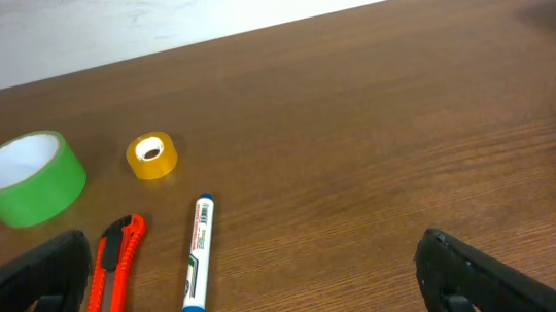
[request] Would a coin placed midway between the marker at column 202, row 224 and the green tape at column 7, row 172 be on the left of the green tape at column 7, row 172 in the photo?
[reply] no
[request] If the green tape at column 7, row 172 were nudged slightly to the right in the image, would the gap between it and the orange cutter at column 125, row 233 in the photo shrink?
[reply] yes
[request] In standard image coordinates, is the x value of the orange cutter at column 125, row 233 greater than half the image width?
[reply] no
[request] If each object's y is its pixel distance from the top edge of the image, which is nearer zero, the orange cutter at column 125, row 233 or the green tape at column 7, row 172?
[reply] the green tape
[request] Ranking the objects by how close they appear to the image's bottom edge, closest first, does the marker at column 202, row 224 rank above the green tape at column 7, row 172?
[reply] yes
